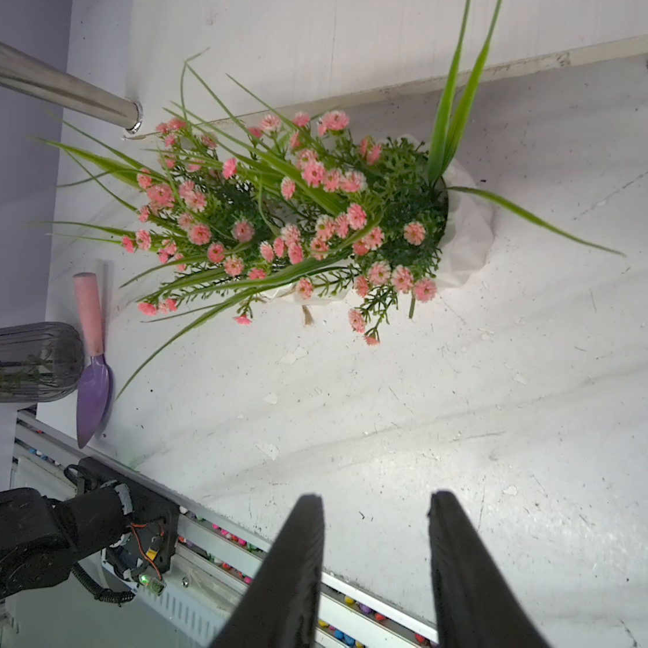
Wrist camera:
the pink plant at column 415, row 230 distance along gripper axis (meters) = 0.114
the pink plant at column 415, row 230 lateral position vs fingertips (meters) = right by 0.019
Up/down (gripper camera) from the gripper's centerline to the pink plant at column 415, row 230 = up
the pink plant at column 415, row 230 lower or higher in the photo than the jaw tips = higher
